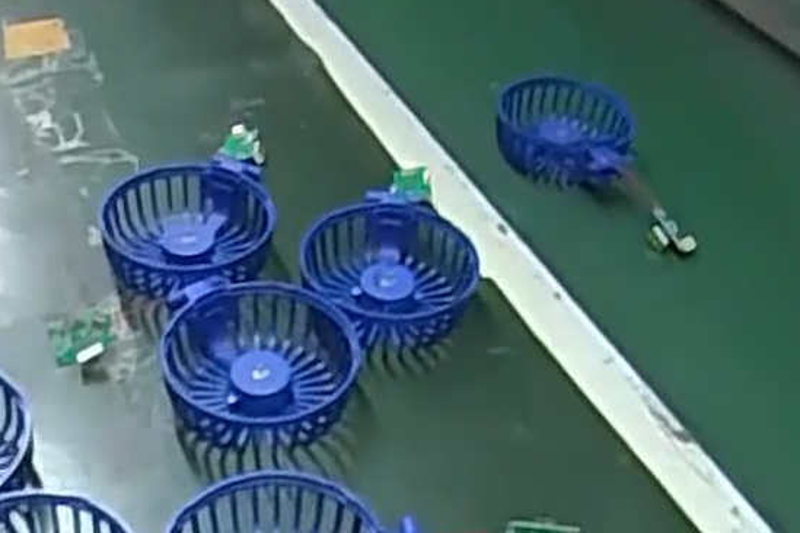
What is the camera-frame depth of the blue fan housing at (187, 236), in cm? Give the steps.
Edge pixels: (100, 227), (275, 227)
Real size across the view ≈ 9.3 cm
Size in the image = 275 - 100 = 175 px
Focal length ≈ 1100 px
Distance from the camera = focal length * real size / size in the image = 1100 * 9.3 / 175 = 58.5 cm
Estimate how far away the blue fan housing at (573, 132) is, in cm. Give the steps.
Edge pixels: (495, 132), (634, 132)
Real size across the view ≈ 9.2 cm
Size in the image = 634 - 495 = 139 px
Distance from the camera = focal length * real size / size in the image = 1100 * 9.2 / 139 = 72.8 cm
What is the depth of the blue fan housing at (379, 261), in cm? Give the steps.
Edge pixels: (330, 210), (448, 332)
Real size across the view ≈ 8.8 cm
Size in the image = sqrt((448 - 330)^2 + (332 - 210)^2) = 170 px
Distance from the camera = focal length * real size / size in the image = 1100 * 8.8 / 170 = 56.9 cm
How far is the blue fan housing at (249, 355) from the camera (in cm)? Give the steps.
Edge pixels: (161, 361), (362, 361)
Real size across the view ≈ 9.5 cm
Size in the image = 362 - 161 = 201 px
Distance from the camera = focal length * real size / size in the image = 1100 * 9.5 / 201 = 52.0 cm
